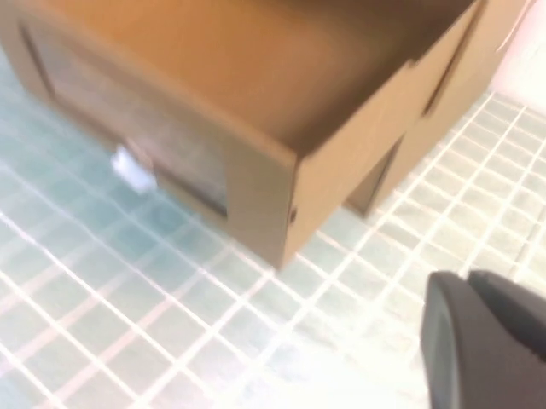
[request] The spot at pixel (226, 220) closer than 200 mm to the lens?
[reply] No
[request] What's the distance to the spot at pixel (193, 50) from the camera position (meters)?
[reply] 0.491 m
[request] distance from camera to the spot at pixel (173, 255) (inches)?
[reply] 19.2 in
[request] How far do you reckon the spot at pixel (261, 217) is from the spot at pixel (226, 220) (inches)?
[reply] 1.9 in
